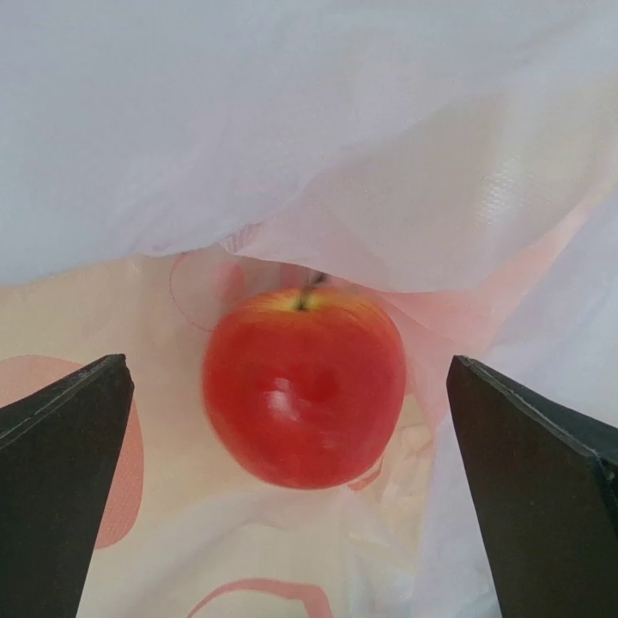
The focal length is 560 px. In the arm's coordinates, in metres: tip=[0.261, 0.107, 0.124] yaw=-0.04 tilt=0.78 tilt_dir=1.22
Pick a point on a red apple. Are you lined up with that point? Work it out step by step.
Red apple: at (304, 386)
Going straight down, the gripper lands at: (224, 310)
Gap right in the picture ≈ 0.015 m
Gap up in the picture ≈ -0.014 m
Picture right, in the arm's axes = (cos(yaw), sin(yaw)) = (cos(-0.04), sin(-0.04)) = (0.999, -0.040)
Picture up, in the arm's axes = (-sin(yaw), cos(yaw)) = (0.040, 0.999)
Move = gap right × picture right + gap up × picture up = 0.015 × (0.999, -0.040) + (-0.014) × (0.040, 0.999) = (0.014, -0.015) m
Goal = tip + move = (0.261, 0.107) + (0.014, -0.015) = (0.275, 0.092) m
Distance to move = √(0.014² + (-0.015)²) = 0.021 m
Lined up (within 0.02 m)? 0.021 ≥ 0.02, so no
